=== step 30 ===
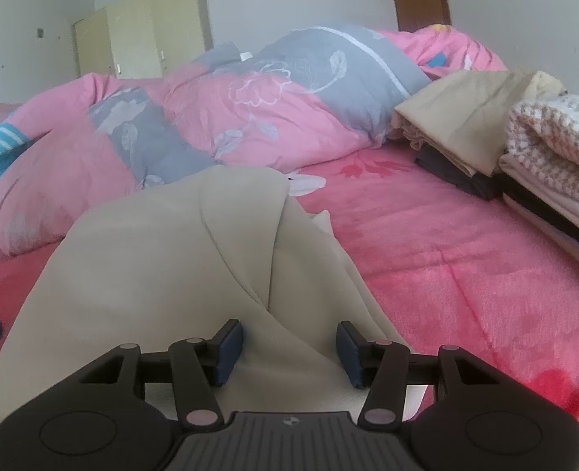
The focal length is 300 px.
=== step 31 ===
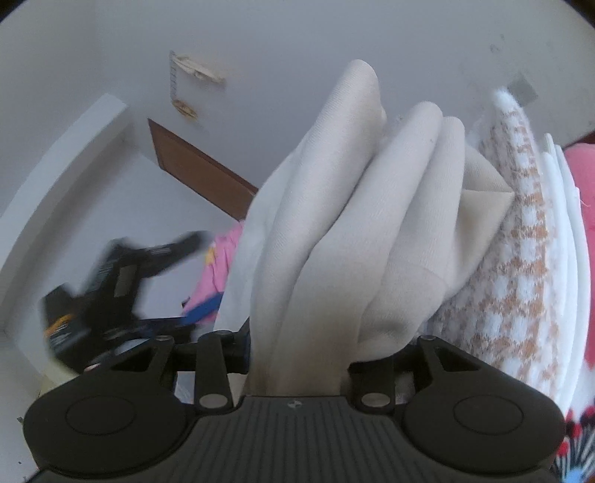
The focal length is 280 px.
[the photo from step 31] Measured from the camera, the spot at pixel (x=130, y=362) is 7.1cm away.
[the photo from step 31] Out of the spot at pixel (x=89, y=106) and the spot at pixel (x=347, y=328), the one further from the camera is the spot at pixel (x=89, y=106).
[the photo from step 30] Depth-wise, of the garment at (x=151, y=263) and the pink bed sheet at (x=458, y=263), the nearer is the garment.
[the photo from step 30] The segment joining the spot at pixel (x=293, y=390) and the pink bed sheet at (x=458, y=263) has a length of 17.8cm.
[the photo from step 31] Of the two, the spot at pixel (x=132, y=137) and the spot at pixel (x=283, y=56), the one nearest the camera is the spot at pixel (x=283, y=56).
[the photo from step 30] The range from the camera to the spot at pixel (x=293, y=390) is 10.5cm.
